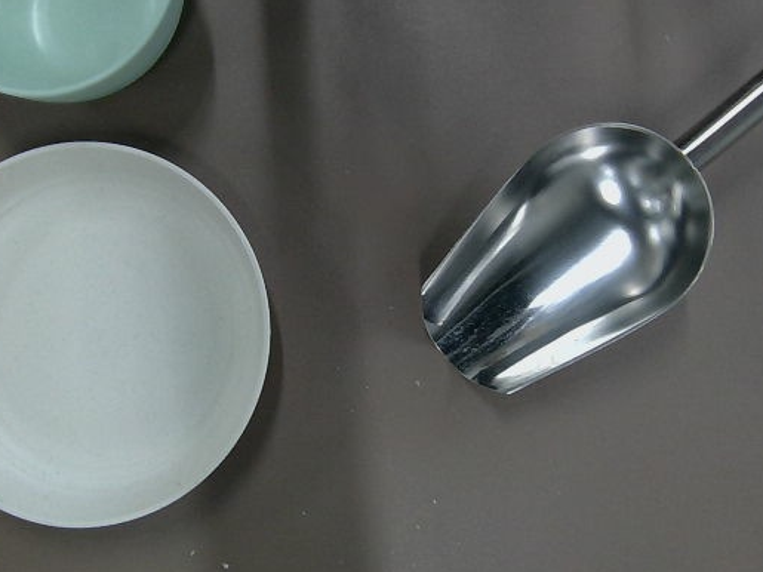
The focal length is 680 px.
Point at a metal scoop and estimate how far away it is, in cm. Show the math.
Pixel: (594, 239)
Endpoints: (614, 123), (698, 275)
Apparent size = √((698 − 614)² + (275 − 123)²) = 174 px
Actual size ≈ 8.0 cm
Depth = focal length × actual size / apparent size = 680 × 8.0 / 174 = 31.3 cm
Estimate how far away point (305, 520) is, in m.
0.367
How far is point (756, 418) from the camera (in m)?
0.351
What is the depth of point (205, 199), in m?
0.354
